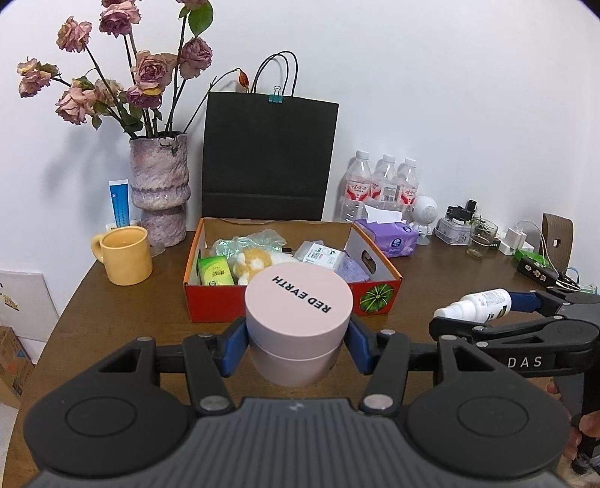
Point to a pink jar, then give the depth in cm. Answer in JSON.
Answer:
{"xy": [299, 319], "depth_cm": 12.2}

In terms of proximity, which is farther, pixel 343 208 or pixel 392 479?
pixel 343 208

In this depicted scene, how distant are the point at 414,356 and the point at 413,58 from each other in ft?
2.514

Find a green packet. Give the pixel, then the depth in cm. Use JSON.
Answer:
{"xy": [214, 272], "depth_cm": 45.1}

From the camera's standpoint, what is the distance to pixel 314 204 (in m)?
0.585

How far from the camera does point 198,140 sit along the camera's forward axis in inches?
22.73

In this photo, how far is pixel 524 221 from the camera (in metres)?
0.875

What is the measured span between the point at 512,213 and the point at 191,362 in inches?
48.28

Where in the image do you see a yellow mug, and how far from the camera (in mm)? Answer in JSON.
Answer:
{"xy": [126, 255], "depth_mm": 413}

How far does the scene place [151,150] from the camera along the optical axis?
1.497 ft

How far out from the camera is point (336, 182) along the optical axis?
703mm

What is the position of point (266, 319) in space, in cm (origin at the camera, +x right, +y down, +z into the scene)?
(-1.4, 2.9, 12.1)

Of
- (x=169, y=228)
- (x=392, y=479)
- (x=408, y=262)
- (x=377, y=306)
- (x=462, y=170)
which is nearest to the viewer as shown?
(x=392, y=479)

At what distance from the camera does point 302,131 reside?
1.672 feet

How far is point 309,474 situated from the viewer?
0.126 ft

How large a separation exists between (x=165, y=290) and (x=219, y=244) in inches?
5.09

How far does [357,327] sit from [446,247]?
75.7 centimetres

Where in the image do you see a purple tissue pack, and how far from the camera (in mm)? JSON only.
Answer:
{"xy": [390, 235], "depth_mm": 614}

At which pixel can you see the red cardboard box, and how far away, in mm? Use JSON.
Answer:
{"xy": [210, 304], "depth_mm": 374}

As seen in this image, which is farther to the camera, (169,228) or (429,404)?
(169,228)

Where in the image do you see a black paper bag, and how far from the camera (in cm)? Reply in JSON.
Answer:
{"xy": [268, 158], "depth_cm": 52.2}

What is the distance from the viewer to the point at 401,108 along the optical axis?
63.1cm

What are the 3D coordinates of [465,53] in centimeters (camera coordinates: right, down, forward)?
(50.0, -59.1, 56.1)
